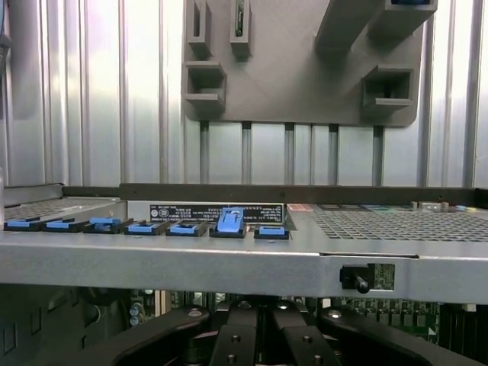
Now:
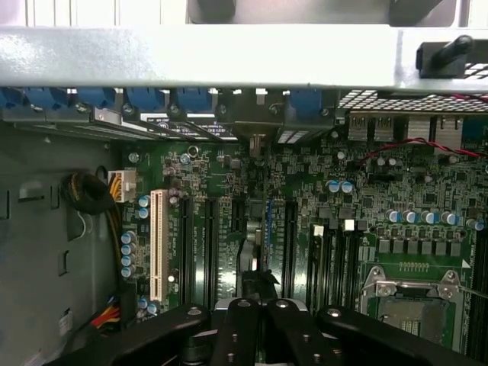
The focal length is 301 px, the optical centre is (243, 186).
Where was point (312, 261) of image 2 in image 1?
hidden
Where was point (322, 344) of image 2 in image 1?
on the gripper
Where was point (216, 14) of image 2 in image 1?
[208, 113]
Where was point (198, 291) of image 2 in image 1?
hidden
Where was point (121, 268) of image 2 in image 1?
hidden
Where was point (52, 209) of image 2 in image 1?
[73, 306]
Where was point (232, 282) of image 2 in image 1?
hidden
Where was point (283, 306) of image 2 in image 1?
on the gripper
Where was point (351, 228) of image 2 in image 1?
[328, 306]
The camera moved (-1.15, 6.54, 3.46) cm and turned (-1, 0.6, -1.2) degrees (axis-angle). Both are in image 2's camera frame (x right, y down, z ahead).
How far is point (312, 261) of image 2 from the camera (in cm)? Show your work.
Same point in image 1: hidden, so can't triangulate
Estimated depth: about 23.2 cm
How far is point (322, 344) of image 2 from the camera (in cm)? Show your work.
Same point in image 1: it moves with the camera, so can't triangulate
Estimated depth: about 8.0 cm
